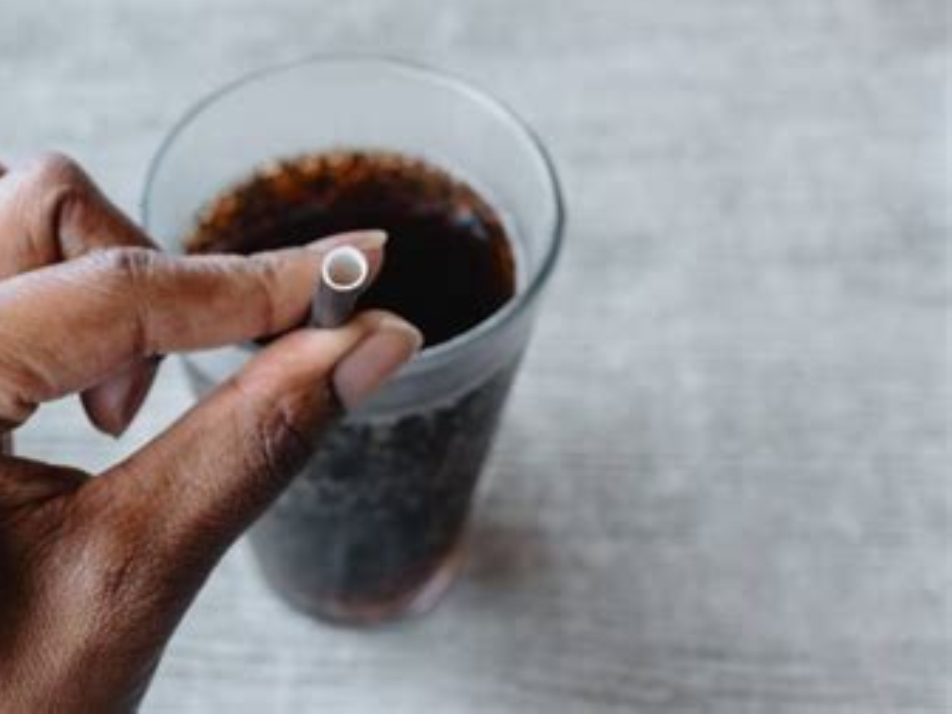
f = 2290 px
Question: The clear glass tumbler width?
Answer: 7.8 cm

